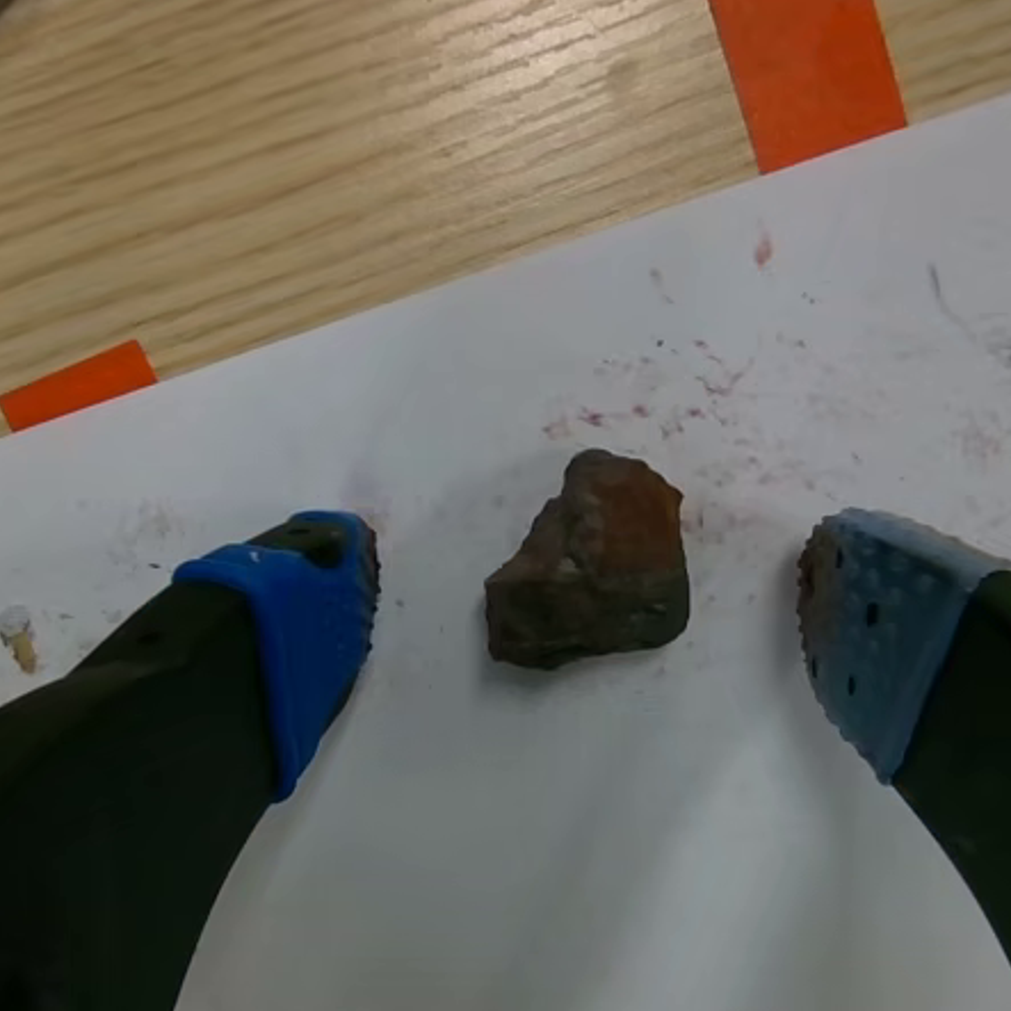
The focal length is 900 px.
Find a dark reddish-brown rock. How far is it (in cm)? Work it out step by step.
Location: (587, 587)
Opposite edges: (574, 458), (591, 656)
Span in pixels = sqrt((591 - 574)^2 + (656 - 458)^2) = 199 px
True span: about 2.5 cm
Distance from the camera = focal length * true span / span in pixels = 900 * 2.5 / 199 = 11.3 cm
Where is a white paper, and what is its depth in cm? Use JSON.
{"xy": [731, 900], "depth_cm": 12.9}
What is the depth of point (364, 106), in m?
0.116
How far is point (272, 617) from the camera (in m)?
0.101
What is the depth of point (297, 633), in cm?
10.7
